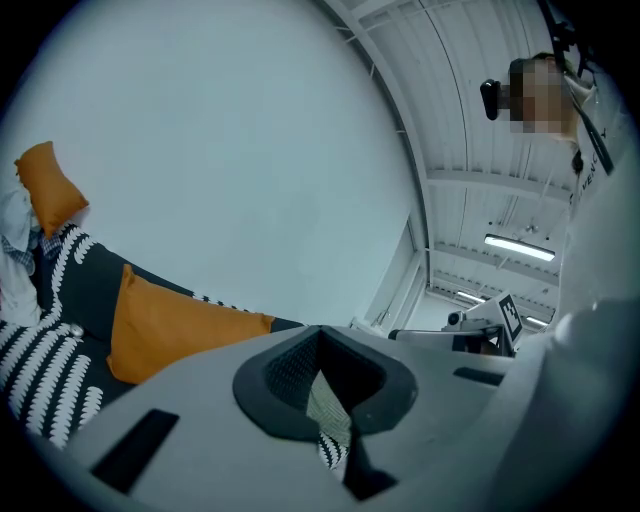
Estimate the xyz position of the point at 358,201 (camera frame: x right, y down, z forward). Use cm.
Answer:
(29.4, -38.0, 103.8)

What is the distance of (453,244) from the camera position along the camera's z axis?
246.5cm

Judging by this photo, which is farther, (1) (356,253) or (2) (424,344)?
(1) (356,253)

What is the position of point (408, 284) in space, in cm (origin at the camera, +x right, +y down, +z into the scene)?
(190.3, 64.8, 285.5)

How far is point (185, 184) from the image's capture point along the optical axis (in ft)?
1.300

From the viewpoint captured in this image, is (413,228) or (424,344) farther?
(413,228)

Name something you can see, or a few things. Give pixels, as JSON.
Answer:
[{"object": "orange cushion", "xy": [169, 325]}]

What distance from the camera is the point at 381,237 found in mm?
1408

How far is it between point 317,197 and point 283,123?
1.342 ft

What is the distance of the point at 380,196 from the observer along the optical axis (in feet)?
4.047

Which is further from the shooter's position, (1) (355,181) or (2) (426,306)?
(2) (426,306)

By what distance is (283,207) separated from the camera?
26.67 inches

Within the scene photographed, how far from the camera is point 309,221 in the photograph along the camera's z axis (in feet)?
2.603

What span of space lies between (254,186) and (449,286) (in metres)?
5.577

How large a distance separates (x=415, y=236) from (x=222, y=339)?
10.369 ft

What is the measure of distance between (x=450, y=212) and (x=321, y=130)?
2.422m

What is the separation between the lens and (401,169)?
1.449m

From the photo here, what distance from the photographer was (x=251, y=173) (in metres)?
0.544
